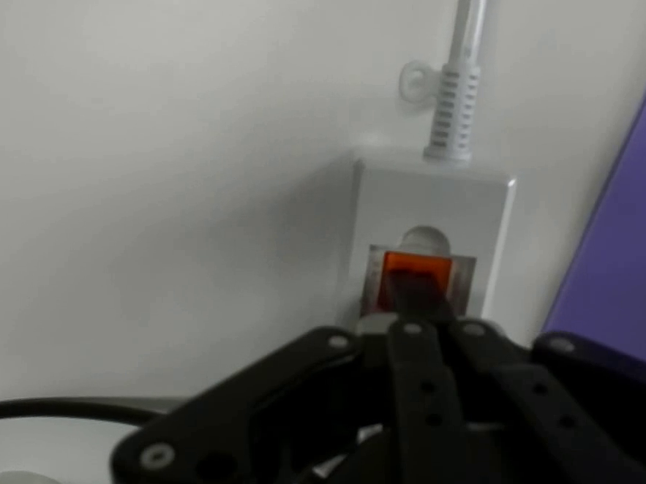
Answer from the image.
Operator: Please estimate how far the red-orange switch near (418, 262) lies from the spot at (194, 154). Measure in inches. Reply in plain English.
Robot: The distance of the red-orange switch near (418, 262) from the spot at (194, 154) is about 4 in.
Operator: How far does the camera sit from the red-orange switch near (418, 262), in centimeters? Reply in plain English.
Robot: The camera is separated from the red-orange switch near (418, 262) by 17 cm.
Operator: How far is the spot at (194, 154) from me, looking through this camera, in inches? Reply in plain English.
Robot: The spot at (194, 154) lies at roughly 8 in from the camera.
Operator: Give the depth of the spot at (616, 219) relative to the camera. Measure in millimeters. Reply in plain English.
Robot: The spot at (616, 219) has a depth from the camera of 198 mm.
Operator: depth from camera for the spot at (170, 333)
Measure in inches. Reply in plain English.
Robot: The spot at (170, 333) sits 9 in from the camera.
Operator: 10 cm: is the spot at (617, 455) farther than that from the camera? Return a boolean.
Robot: false
